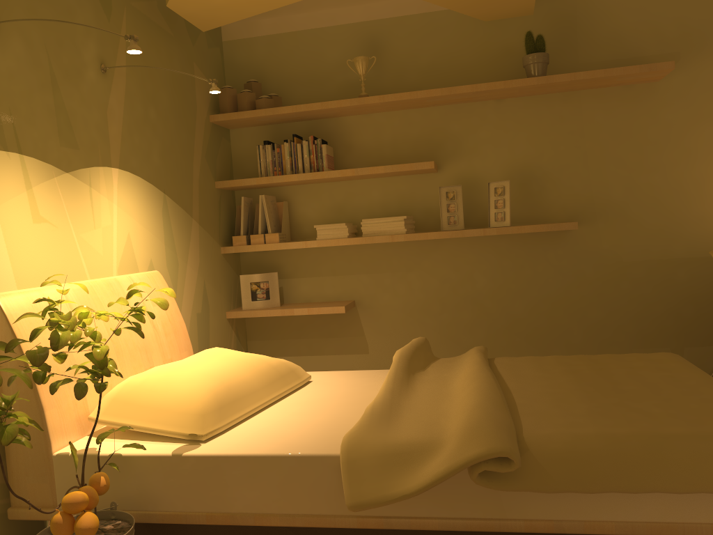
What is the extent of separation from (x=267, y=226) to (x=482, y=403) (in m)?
2.27

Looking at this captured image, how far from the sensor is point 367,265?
3915 mm

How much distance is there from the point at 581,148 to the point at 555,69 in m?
0.48

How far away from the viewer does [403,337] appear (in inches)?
154

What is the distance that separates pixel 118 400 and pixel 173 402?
0.68 feet

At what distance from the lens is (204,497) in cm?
183

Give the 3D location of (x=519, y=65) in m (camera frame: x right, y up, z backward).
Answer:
(0.97, 1.20, -3.65)

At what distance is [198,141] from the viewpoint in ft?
11.7

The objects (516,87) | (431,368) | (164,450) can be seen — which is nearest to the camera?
(164,450)

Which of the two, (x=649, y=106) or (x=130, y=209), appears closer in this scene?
(x=130, y=209)

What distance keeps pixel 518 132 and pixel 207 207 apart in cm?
190

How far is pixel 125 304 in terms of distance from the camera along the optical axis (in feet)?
5.92

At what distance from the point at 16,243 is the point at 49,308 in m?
0.47

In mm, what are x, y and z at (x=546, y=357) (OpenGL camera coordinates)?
(795, -378, -2586)

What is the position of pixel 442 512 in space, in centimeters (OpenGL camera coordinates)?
(24, -67, -169)

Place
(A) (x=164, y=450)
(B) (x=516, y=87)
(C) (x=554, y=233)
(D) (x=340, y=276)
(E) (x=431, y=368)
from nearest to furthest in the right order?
(A) (x=164, y=450) < (E) (x=431, y=368) < (B) (x=516, y=87) < (C) (x=554, y=233) < (D) (x=340, y=276)

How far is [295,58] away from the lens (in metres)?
3.91

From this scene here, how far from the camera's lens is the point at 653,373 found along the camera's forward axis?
2.20m

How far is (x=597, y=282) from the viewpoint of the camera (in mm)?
3650

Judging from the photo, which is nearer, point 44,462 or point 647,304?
point 44,462

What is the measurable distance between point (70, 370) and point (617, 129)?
10.2ft

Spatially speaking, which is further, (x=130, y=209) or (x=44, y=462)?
(x=130, y=209)

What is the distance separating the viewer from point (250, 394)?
221cm
